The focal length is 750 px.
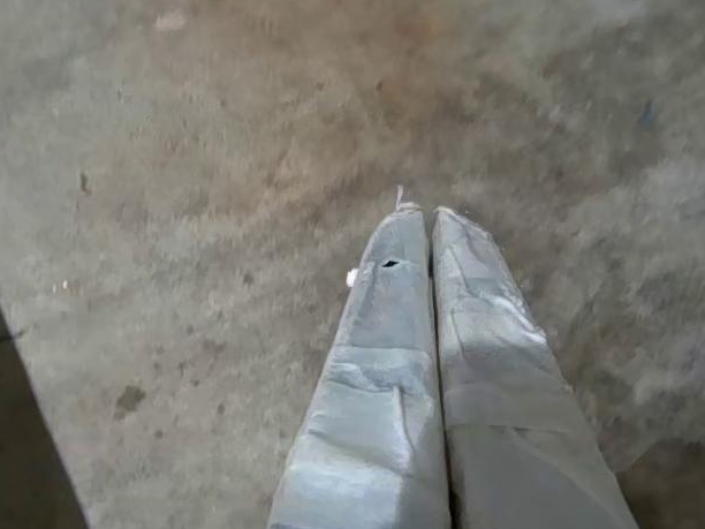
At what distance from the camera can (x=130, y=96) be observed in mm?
680

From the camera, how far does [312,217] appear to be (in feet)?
2.19

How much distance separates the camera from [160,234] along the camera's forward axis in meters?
0.65

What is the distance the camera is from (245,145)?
67.7 cm

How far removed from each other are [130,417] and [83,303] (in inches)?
4.17

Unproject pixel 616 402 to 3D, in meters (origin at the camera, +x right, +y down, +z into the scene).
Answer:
(0.229, 0.121, 0.647)

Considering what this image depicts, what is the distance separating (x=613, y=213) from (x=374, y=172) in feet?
0.73

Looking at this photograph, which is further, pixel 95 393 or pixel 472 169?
pixel 472 169

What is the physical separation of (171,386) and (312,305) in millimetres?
137

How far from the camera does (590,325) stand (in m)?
0.66

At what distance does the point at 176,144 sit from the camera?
2.209 feet

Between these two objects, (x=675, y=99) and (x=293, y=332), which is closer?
(x=293, y=332)

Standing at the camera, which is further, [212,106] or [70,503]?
[212,106]

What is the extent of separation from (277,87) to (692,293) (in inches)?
16.63

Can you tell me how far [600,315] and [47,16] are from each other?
0.57 m

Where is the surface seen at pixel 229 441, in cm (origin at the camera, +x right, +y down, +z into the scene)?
(-10.3, 14.8, 62.0)

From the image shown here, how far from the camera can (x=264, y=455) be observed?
0.62 meters

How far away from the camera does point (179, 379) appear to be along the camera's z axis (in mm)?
629

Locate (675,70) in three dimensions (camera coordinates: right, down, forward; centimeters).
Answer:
(31.1, -18.6, 71.9)

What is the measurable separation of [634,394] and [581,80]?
29.7cm

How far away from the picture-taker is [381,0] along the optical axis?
2.353 ft
